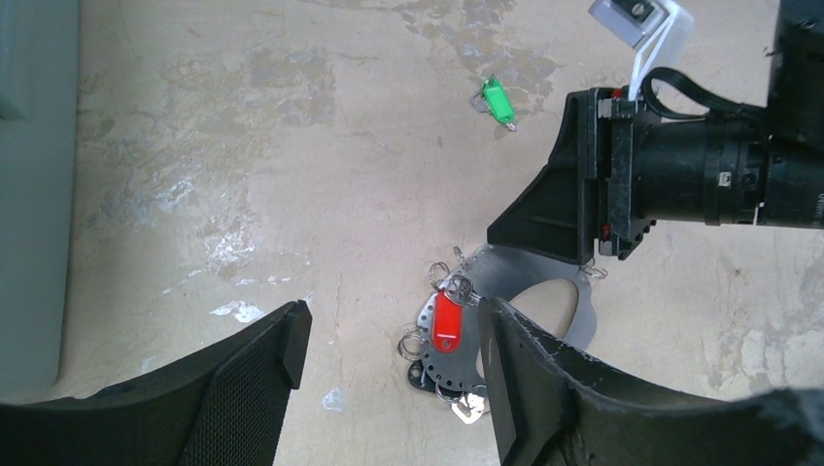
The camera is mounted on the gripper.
<question>Judging by the picture, is the gripper right of the red-tagged key at (446, 322) or left of it?</question>
<answer>left</answer>
<question>Which way, up or down in the image, would the green-tagged key at (497, 100) have to slide to end up at the red-tagged key at (446, 322)?</question>
<answer>down</answer>
<question>With the gripper not moving, is it right or left that the green-tagged key at (497, 100) must go in the image to align with it?</question>
<answer>left</answer>
